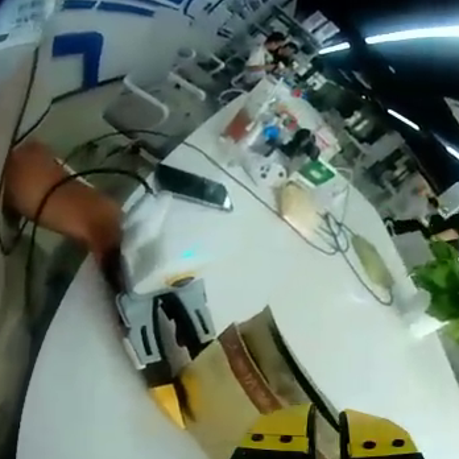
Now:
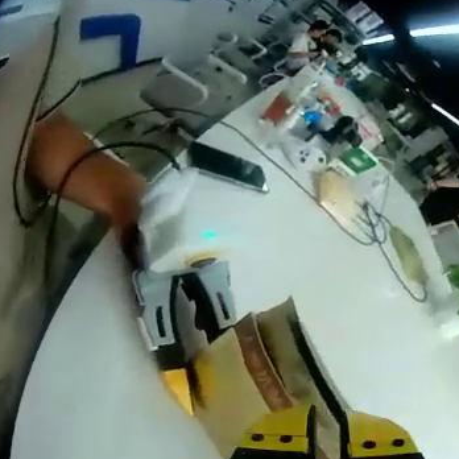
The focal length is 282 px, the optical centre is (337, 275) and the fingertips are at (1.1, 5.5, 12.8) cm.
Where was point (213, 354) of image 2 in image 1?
[197, 367]
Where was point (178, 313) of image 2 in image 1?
[162, 331]
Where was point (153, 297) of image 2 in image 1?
[137, 318]
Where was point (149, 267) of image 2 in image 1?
[132, 289]
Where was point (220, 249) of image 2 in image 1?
[197, 268]
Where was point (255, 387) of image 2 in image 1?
[242, 390]
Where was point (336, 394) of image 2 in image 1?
[321, 396]
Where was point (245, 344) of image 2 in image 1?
[231, 352]
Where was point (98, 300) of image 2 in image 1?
[82, 323]
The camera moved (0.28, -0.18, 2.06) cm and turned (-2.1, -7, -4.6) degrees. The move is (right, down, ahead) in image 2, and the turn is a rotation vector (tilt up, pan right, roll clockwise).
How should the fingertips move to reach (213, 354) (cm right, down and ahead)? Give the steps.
In image 1: (197, 367)
Lens distortion: too large to triangulate
Depth by eye ~ 18.6 cm
Right of the camera ~ -9.1 cm
Down from the camera ~ 5.8 cm
Offset = (right, down, depth) - fingertips = (-9.1, 5.8, 18.6) - (1.1, 5.5, 12.8) = (-10.2, 0.3, 5.8) cm
If I closed now, would that point be between the fingertips? no
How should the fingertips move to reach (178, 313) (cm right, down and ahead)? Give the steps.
In image 1: (162, 331)
Lens distortion: too large to triangulate
Depth by eye ~ 25.7 cm
Right of the camera ~ -16.5 cm
Down from the camera ~ 3.9 cm
Offset = (right, down, depth) - fingertips = (-16.5, 3.9, 25.7) - (1.1, 5.5, 12.8) = (-17.6, -1.6, 12.9) cm
If I closed now, would that point be between the fingertips? no
